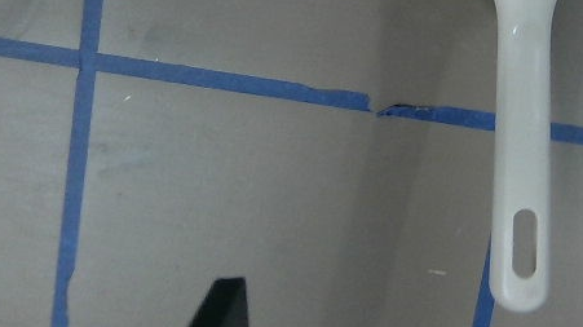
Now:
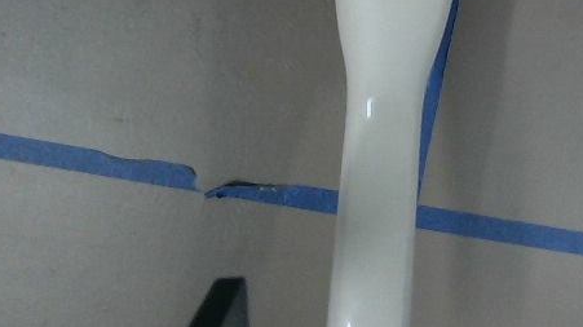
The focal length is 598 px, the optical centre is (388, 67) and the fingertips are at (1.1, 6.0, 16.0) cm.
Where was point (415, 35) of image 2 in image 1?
out of view
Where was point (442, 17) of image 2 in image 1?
out of view
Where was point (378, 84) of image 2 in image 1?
[522, 15]
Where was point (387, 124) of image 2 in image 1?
[530, 42]
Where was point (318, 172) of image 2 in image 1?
[458, 96]
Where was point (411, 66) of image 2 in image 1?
[544, 1]
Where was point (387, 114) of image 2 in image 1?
[530, 34]
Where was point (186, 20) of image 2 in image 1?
out of view
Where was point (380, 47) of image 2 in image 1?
out of view
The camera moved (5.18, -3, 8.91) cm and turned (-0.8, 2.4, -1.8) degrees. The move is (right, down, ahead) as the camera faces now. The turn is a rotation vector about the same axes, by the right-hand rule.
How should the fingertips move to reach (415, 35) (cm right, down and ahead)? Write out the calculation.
In image 1: out of view, so can't triangulate
Depth by eye: about 17.7 cm
Right of the camera = (x - centre x) * depth / focal length = (415 - 388) * 17.7 / 598 = 0.8 cm
Down from the camera = (y - centre y) * depth / focal length = (35 - 67) * 17.7 / 598 = -0.9 cm
From the fingertips = (right, down, depth) - fingertips = (0.8, -0.9, 17.7) - (1.1, 6.0, 16.0) = (-0.3, -6.9, 1.7) cm
Between the fingers? no
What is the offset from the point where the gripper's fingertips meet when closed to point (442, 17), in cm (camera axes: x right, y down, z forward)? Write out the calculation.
In image 1: out of view, so can't triangulate
Depth by eye: about 17.9 cm
Right of the camera = (x - centre x) * depth / focal length = (442 - 388) * 17.9 / 598 = 1.6 cm
Down from the camera = (y - centre y) * depth / focal length = (17 - 67) * 17.9 / 598 = -1.5 cm
From the fingertips = (right, down, depth) - fingertips = (1.6, -1.5, 17.9) - (1.1, 6.0, 16.0) = (0.5, -7.5, 1.9) cm
Between the fingers? no
